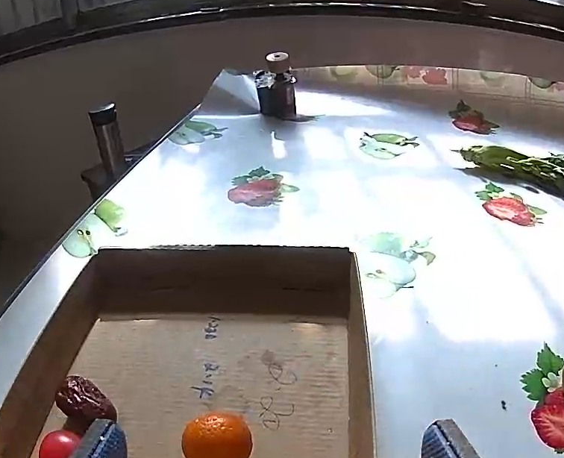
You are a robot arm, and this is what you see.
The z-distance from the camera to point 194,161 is 0.564 meters.
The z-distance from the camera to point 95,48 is 1.367 meters.
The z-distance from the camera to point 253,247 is 0.329 meters.
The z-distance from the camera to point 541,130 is 0.631 meters.
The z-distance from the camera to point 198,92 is 1.402 meters.
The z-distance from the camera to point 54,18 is 1.483 meters.
